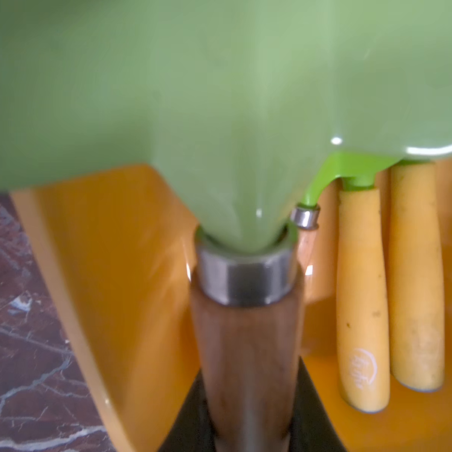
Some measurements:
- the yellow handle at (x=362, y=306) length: 10.0 cm
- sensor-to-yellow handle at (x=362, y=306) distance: 11.1 cm
